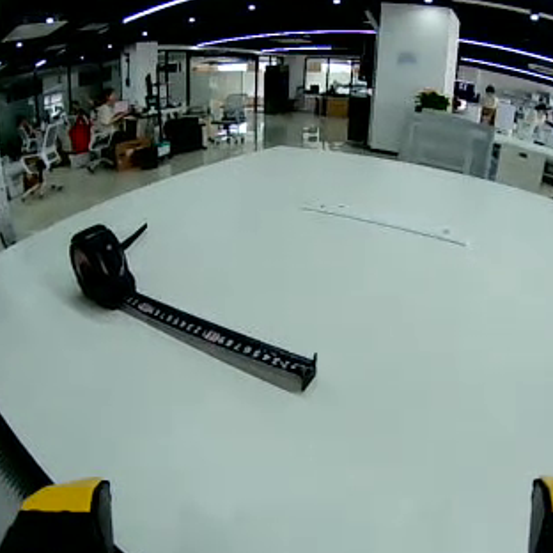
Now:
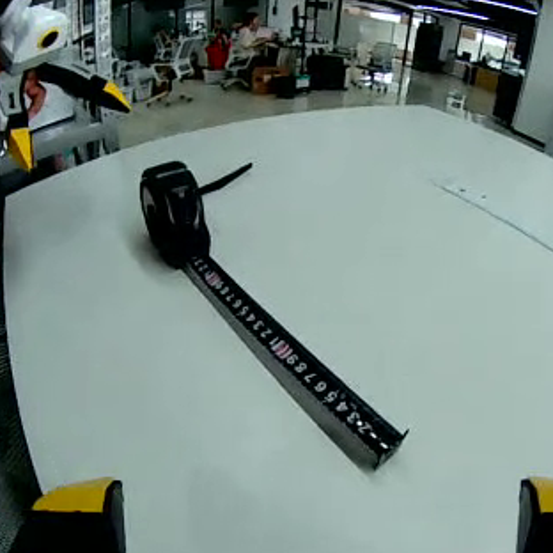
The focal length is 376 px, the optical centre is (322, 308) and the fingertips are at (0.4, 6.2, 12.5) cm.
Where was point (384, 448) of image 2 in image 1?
[305, 375]
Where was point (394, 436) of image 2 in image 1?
[308, 363]
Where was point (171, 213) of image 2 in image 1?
[103, 265]
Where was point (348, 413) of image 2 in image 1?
[272, 360]
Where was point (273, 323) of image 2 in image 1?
[201, 321]
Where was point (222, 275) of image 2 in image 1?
[152, 302]
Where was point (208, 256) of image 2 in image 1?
[136, 292]
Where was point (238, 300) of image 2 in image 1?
[169, 315]
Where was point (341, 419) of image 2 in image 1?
[269, 365]
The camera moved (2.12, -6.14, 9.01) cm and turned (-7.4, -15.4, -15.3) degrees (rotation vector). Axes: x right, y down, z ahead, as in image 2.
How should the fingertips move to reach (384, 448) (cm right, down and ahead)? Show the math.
Match in image 1: (305, 375)
Lens distortion: too large to triangulate
Depth by eye ≈ 20.3 cm
Right of the camera ≈ 3.6 cm
Down from the camera ≈ 8.0 cm
From the fingertips = (right, down, depth) - fingertips = (3.6, 8.0, 20.3) - (0.4, 6.2, 12.5) = (3.2, 1.8, 7.8) cm
Would closing now pinch that exact spot? no
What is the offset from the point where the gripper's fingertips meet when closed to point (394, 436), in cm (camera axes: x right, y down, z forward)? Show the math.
Match in image 1: (308, 363)
Lens distortion: small
Corrected for the turn = (308, 363) rotated by (7.4, 15.4, 15.3) degrees = (401, 323)
Parallax in y = 323 - 436 = -113 px
Pixels from centre = 323 - 308 = 15 px
Depth = (focal length · move down - pixels from centre · move ahead) / parallax = (376 · (-6.14) - 15 · 9.01) / (-113) = (-2308.64 - 135.15) / (-113) = -2443.79 / (-113) = 21.6 cm
Right of the camera ≈ 4.4 cm
Down from the camera ≈ 7.8 cm
From the fingertips = (right, down, depth) - fingertips = (4.4, 7.8, 21.6) - (0.4, 6.2, 12.5) = (4.0, 1.6, 9.1) cm
Would closing now pinch that exact spot? no
